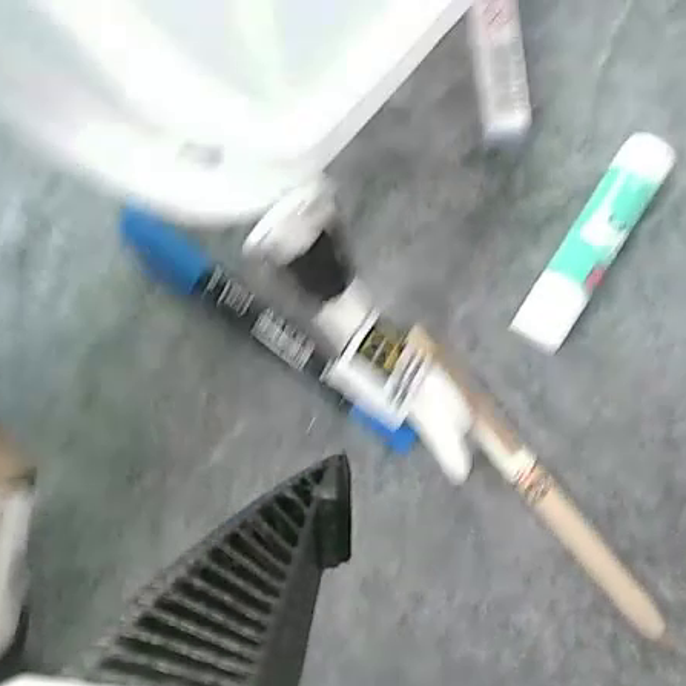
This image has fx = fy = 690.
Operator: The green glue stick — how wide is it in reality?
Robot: Approximately 1.9 centimeters.
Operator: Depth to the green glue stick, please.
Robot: Approximately 26.3 centimeters.
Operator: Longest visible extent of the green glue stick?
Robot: Approximately 9.4 centimeters.
